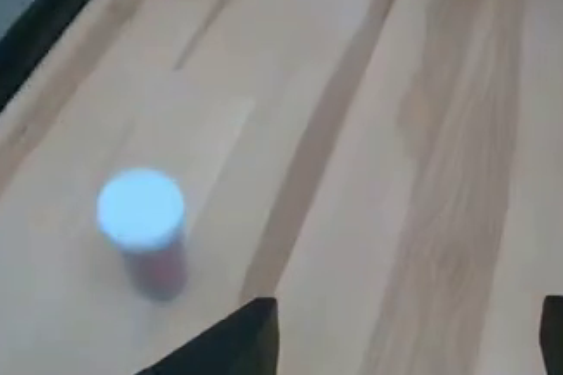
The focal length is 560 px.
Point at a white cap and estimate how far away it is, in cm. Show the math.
Position in the image: (140, 201)
Edges: (97, 210), (183, 210)
Size in pixels = 183 − 97 = 86 px
Physical size ≈ 2.6 cm
Distance from the camera = focal length × physical size ÷ size in pixels = 560 × 2.6 ÷ 86 = 16.9 cm
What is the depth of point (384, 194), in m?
0.265
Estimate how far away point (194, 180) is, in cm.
24.8
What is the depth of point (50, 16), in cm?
26.8
